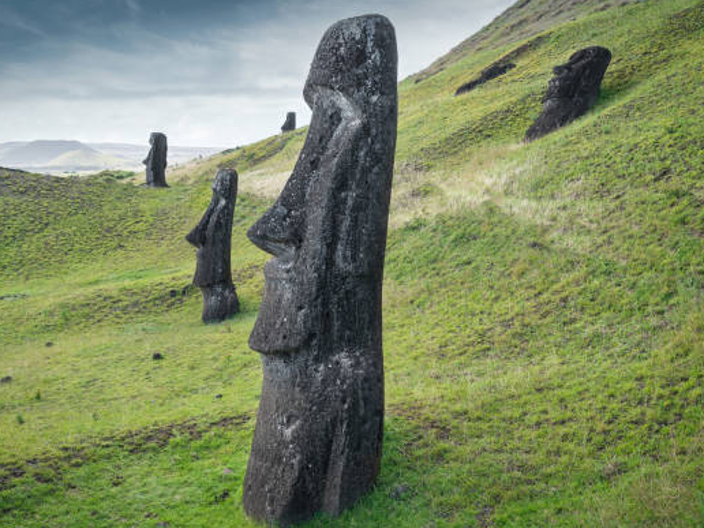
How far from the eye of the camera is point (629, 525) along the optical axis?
16.8ft

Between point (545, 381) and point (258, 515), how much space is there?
570 cm

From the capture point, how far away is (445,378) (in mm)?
10506

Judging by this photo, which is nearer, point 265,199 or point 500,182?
point 500,182

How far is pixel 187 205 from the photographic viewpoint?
35.9 metres

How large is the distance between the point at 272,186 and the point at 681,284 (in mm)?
29241

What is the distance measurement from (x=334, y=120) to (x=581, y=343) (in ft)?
23.9

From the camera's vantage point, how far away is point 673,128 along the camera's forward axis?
1658cm

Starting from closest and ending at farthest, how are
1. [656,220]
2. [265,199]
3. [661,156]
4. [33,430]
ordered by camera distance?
1. [33,430]
2. [656,220]
3. [661,156]
4. [265,199]

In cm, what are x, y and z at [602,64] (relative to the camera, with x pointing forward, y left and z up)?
(2522, -1264, 1008)

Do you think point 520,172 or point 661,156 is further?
point 520,172

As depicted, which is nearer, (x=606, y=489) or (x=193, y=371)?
(x=606, y=489)

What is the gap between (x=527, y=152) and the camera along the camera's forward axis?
73.7 feet

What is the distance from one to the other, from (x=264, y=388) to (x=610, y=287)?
8901 mm

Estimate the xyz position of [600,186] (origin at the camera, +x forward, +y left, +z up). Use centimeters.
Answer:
(1594, -794, 249)

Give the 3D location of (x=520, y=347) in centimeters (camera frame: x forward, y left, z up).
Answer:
(1112, -377, -186)

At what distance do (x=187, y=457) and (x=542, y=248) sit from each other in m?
11.2

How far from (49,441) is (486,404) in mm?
8101

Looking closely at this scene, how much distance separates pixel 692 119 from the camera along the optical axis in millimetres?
16558

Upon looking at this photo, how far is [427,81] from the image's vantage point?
58304 millimetres

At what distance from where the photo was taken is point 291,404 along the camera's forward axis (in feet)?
20.6

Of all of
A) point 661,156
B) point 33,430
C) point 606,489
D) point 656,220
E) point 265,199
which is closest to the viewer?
point 606,489

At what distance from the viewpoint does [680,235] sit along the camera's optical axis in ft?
39.6
